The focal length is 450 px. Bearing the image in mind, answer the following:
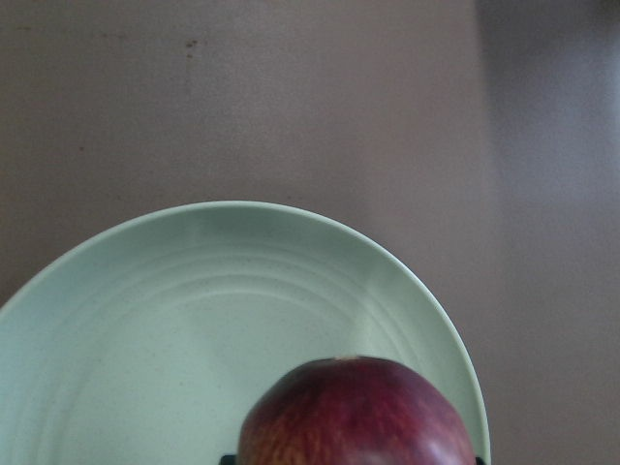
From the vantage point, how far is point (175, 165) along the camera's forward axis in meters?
0.215

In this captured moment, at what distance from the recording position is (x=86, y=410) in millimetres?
189

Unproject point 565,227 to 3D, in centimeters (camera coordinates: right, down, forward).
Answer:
(14.8, -0.2, 26.0)

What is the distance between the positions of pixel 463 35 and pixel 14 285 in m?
0.265

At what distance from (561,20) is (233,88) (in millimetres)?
209

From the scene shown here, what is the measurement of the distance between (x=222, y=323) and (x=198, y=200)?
6.0cm

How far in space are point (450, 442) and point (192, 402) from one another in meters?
0.111

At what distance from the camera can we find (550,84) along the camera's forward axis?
269 millimetres

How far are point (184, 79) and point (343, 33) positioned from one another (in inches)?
3.50

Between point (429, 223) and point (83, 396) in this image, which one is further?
point (429, 223)

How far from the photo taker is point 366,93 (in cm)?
24.1

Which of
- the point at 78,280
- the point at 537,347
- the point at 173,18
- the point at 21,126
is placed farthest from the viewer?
the point at 537,347

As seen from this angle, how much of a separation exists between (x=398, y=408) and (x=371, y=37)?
194mm

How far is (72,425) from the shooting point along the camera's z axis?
186mm

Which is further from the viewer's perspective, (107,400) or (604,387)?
(604,387)

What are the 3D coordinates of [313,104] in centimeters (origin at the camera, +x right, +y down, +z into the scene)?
(0.1, -6.6, 23.4)

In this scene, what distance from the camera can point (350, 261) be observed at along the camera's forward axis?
8.43 inches

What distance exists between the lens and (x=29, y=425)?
0.179 metres

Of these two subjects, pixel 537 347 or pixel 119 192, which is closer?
pixel 119 192

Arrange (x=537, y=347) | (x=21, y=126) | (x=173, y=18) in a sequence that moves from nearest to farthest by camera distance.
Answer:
(x=21, y=126)
(x=173, y=18)
(x=537, y=347)

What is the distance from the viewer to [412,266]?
23.5 centimetres

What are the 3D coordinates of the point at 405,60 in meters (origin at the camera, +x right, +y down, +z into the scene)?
(0.052, -0.095, 0.249)

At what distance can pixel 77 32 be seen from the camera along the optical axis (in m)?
0.212
